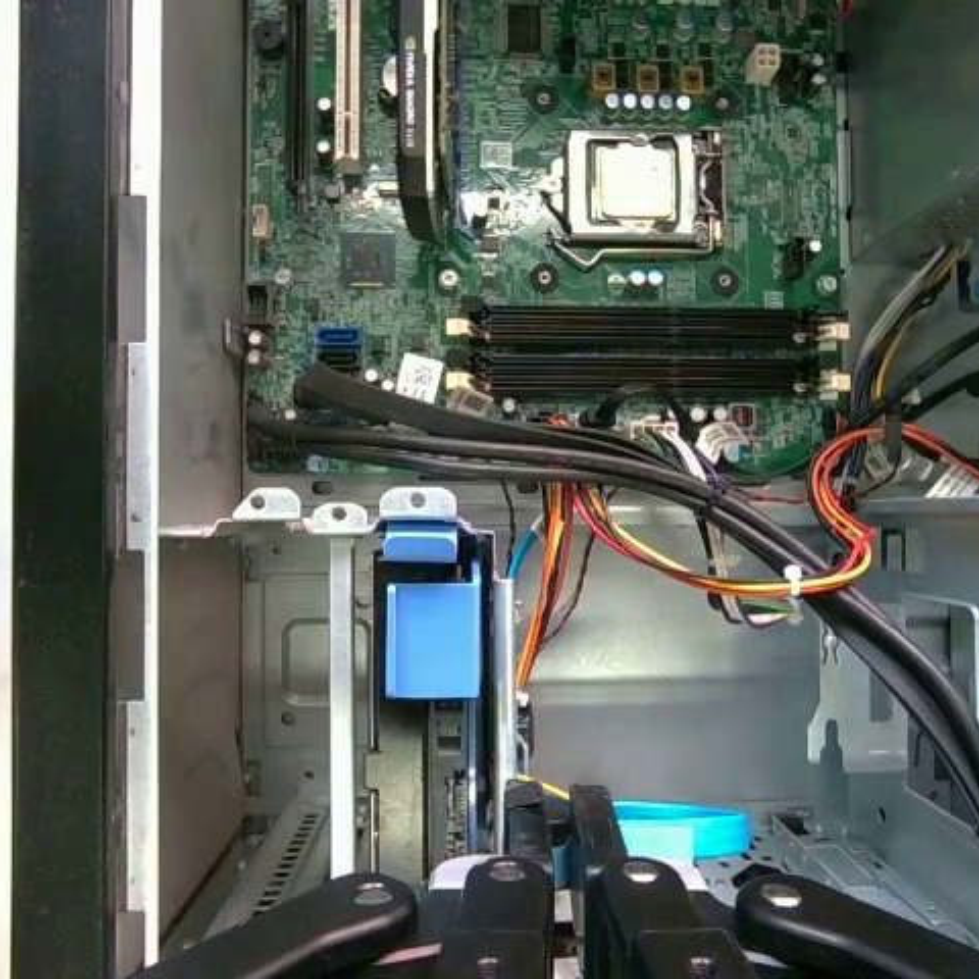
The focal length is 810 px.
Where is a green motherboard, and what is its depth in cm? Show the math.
Location: (629, 164)
Edge pixels: (247, 235), (837, 235)
Apparent size = 837 - 247 = 590 px
Real size ~ 24.2 cm
Distance = focal length * real size / apparent size = 810 * 24.2 / 590 = 33.2 cm
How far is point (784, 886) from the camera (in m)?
0.106
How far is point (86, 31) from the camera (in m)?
0.167
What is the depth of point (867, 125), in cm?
33.0
